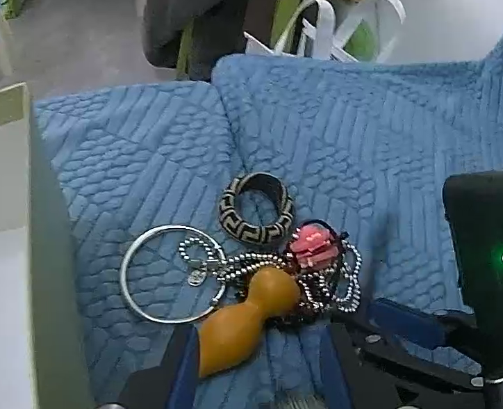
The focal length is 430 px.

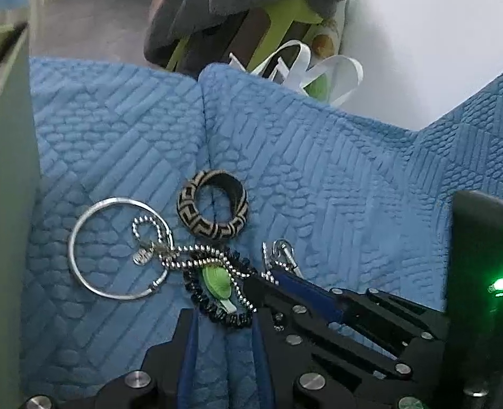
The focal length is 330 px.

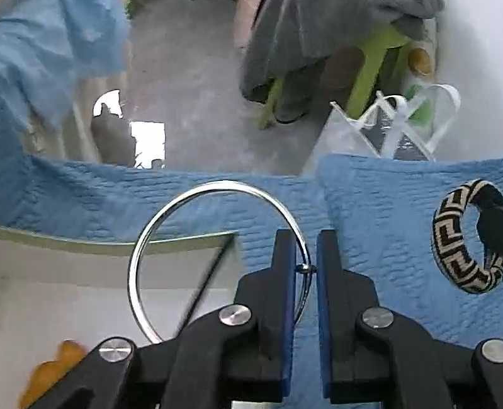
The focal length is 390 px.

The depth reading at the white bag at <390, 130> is 24.0 in.
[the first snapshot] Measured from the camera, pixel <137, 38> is 45.0 in away.
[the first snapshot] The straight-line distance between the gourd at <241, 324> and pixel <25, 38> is 50.5 in.
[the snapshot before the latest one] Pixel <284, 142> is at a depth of 12.0 in.
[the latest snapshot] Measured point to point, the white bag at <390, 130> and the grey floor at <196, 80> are 30.1 in apart.
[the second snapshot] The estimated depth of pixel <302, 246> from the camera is 9.8 in.
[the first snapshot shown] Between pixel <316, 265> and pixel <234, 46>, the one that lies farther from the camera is pixel <234, 46>.
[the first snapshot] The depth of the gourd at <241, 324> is 8.2 in.
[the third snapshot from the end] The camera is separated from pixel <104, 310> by 9.0 in.
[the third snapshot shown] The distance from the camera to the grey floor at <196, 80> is 46.8 in.
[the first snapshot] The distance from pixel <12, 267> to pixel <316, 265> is 7.3 in.
